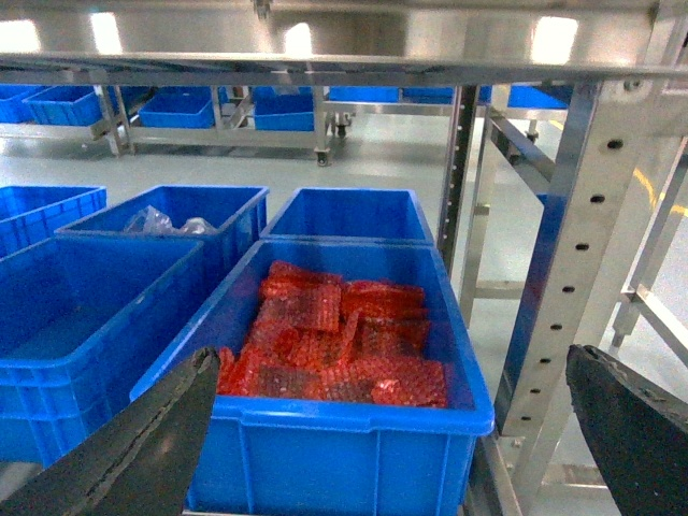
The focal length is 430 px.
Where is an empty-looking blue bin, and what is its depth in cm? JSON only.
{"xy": [316, 214], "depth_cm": 129.0}
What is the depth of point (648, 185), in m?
0.38
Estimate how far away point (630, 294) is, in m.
1.15
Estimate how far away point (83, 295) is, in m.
0.89
